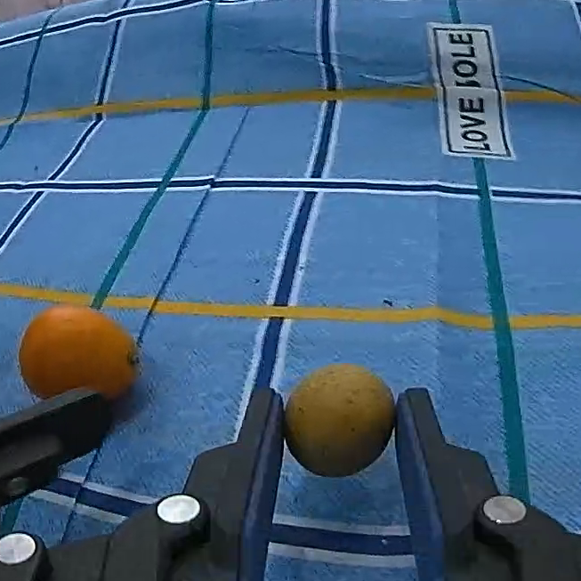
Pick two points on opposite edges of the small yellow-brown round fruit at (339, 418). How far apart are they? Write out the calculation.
Real span ≈ 2.5 cm
Opposite edges: (339, 364), (339, 476)
Span in pixels = 476 - 364 = 112 px
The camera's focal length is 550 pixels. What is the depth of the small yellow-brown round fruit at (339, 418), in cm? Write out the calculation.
Depth = focal length · real span / span in pixels = 550 · 2.5 / 112 = 12.3 cm
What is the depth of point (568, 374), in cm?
15.8
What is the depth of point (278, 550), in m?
0.124
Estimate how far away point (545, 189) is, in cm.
23.5
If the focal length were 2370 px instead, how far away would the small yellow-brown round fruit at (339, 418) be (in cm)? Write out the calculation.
Depth = focal length · real span / span in pixels = 2370 · 2.5 / 112 = 52.9 cm
